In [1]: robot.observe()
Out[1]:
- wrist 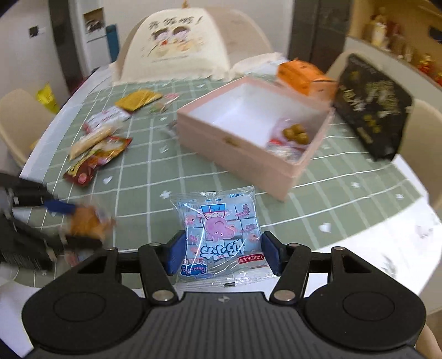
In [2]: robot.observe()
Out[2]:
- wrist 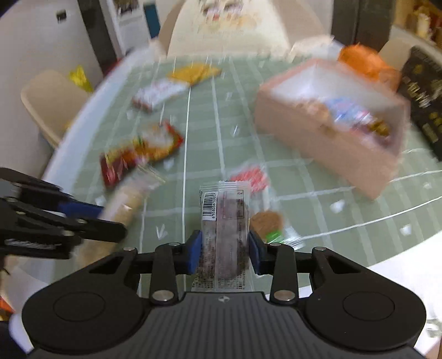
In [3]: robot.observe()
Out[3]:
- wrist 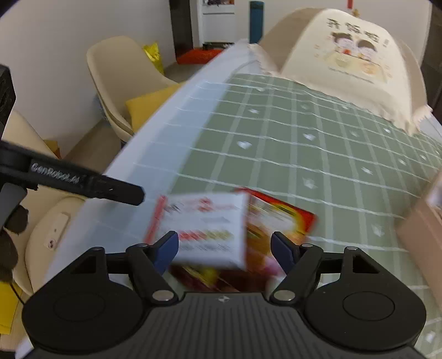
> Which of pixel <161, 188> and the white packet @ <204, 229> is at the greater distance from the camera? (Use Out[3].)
Pixel <161, 188>
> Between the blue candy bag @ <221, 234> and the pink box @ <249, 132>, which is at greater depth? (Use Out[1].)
The pink box
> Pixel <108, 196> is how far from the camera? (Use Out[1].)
26.8 cm
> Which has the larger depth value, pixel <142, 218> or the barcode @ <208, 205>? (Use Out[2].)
Pixel <142, 218>
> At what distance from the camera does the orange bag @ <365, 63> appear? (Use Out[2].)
32.4 cm
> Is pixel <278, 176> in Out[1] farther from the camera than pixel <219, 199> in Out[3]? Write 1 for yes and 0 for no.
1
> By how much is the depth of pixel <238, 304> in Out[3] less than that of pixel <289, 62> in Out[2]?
38.3 cm
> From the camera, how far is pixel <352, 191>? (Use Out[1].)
27.8 cm
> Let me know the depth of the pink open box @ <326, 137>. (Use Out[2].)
20.7 cm
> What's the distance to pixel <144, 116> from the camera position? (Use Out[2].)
34.1 cm
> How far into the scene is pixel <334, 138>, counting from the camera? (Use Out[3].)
30.1 cm
